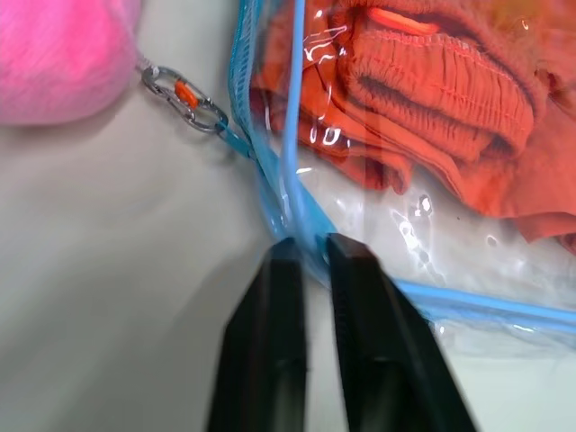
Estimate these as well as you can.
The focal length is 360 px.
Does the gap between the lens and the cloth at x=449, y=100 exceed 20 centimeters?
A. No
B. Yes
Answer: A
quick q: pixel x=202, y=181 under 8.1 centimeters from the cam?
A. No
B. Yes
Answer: A
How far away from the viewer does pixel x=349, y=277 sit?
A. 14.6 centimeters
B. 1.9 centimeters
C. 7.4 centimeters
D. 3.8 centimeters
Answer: C
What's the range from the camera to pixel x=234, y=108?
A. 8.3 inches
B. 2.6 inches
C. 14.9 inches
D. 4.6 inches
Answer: D
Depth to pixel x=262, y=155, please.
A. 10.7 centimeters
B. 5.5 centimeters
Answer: A
